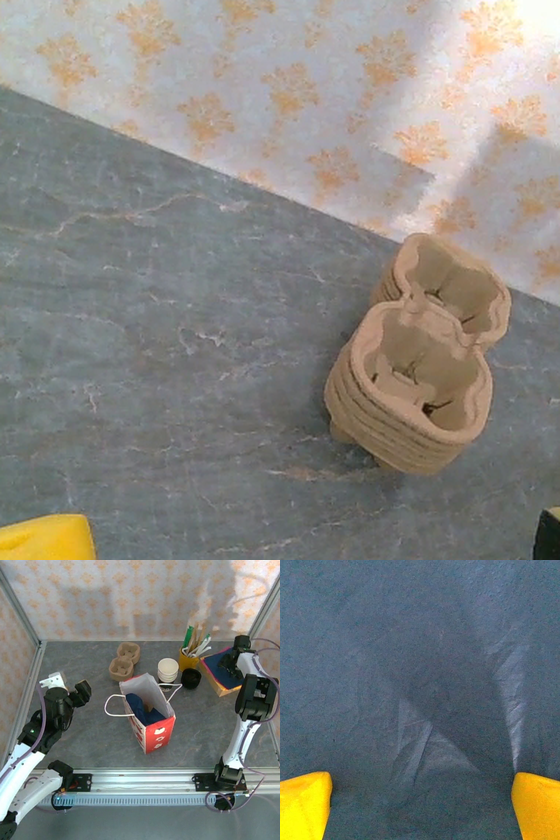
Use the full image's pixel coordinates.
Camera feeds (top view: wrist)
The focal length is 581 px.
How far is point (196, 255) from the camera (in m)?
0.516
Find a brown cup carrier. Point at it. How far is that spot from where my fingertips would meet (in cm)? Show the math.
Where the fingertips would meet: pixel (311, 541), depth: about 9.4 cm
Brown cup carrier: pixel (419, 359), depth: about 44.5 cm
Ahead = object depth - fingertip depth = 44.5 - 9.4 = 35.1 cm
Right of the fingertips: about 8.7 cm
Down from the fingertips: about -1.0 cm
Distance = sqrt(ahead^2 + right^2 + down^2) = sqrt(35.1^2 + 8.7^2 + (-1.0)^2) = 36.2 cm
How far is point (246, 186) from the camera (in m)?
0.605
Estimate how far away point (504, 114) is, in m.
0.559
